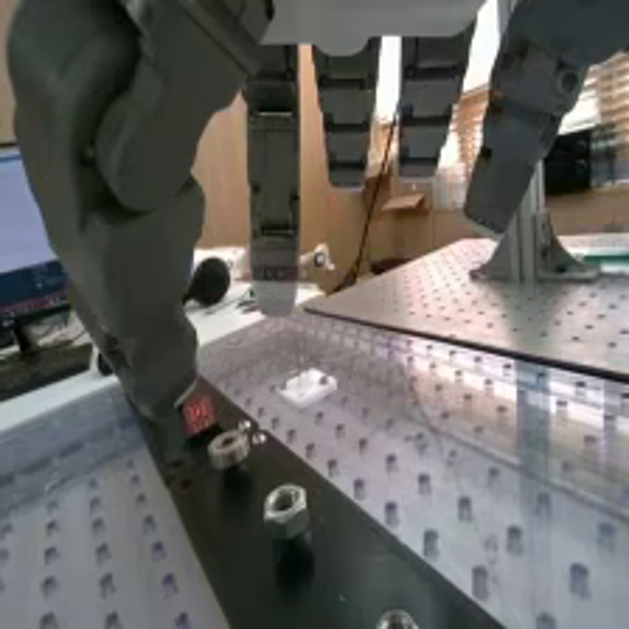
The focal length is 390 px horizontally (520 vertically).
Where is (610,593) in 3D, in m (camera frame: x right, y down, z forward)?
(0.102, 0.074, 0.134)

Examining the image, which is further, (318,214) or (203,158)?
(318,214)

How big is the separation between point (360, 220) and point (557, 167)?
5.326 ft

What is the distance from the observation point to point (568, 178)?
216.1cm

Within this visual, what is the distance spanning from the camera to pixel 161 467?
10.12 inches

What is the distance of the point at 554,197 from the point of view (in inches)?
89.04

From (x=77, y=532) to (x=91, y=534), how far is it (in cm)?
1.3

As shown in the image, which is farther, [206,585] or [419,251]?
[419,251]

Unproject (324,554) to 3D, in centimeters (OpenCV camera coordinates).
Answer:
(0.3, 7.9, 16.7)

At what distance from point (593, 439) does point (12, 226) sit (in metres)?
1.133

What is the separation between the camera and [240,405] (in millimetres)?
328

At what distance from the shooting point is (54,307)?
934 mm

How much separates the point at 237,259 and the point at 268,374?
94.1 centimetres

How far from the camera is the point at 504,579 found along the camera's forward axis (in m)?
0.146

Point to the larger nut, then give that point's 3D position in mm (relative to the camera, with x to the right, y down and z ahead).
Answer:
[228, 450], at (-52, 60, 222)

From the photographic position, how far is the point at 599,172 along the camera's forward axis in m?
2.087

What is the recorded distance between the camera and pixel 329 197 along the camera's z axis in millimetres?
3281

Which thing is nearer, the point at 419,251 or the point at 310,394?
the point at 310,394
